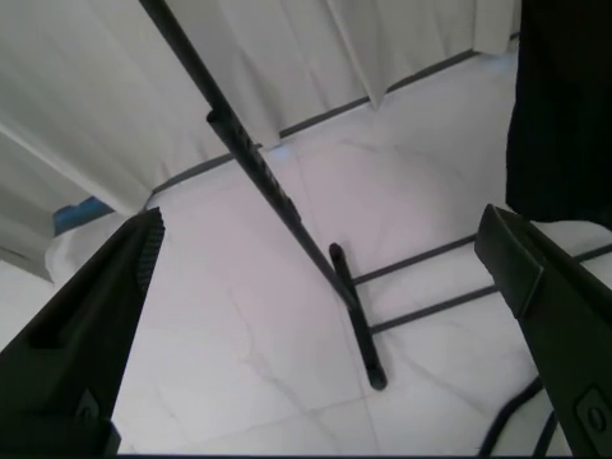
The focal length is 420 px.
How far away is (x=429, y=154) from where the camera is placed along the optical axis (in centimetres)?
130.0

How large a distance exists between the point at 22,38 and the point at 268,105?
2.371 ft

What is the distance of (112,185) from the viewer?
143.5 centimetres

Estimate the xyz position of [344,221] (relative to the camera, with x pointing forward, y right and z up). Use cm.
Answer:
(128.3, 11.9, 2.5)

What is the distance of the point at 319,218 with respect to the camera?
131.7 centimetres

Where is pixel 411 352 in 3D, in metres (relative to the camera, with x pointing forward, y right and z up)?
(1.036, 0.260, -0.305)

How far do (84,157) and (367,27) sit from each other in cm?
98.8

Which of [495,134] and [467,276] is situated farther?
[495,134]

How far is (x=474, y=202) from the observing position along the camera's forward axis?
1176mm

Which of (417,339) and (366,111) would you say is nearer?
(417,339)

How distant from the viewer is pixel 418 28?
1.334 m

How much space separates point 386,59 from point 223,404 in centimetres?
117.5

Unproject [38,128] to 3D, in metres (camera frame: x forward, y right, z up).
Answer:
(1.167, -0.775, 0.295)

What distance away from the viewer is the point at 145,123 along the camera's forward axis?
54.78 inches

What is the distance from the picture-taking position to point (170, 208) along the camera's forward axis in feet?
5.018

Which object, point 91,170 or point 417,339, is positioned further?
point 91,170

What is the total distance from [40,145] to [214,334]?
2.464 ft

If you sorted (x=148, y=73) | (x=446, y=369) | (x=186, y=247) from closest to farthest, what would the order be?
(x=446, y=369)
(x=148, y=73)
(x=186, y=247)

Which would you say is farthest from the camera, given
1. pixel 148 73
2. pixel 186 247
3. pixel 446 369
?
pixel 186 247

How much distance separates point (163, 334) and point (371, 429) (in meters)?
0.688

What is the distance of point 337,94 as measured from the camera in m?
1.451

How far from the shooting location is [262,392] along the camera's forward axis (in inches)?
43.48

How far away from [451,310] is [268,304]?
506 millimetres
